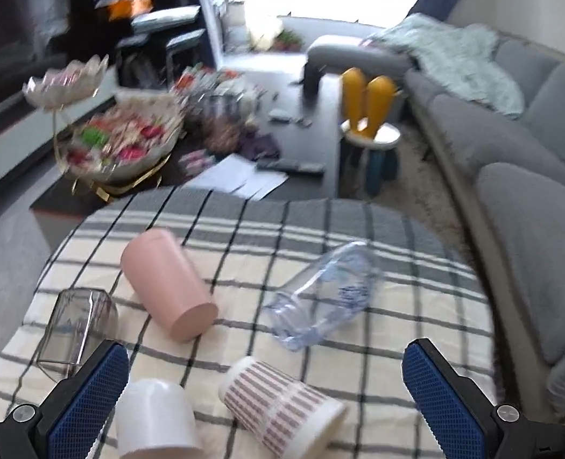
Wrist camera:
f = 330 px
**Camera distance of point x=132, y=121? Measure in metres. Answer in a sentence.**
The range from the camera to point x=132, y=121 is 0.71 m.

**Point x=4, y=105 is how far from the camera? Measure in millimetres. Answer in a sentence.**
Relative to the camera, point x=4, y=105 sits at a depth of 1287 mm.

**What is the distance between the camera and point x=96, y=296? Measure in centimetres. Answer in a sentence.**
From the viewpoint of this photo, point x=96, y=296 is 28 cm away.

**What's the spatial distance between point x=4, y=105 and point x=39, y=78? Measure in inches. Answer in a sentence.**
The distance of point x=4, y=105 from point x=39, y=78 is about 14 in.

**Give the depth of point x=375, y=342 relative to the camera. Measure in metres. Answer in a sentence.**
Relative to the camera, point x=375, y=342 sits at a depth of 0.32 m.

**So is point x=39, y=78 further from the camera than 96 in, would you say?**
No

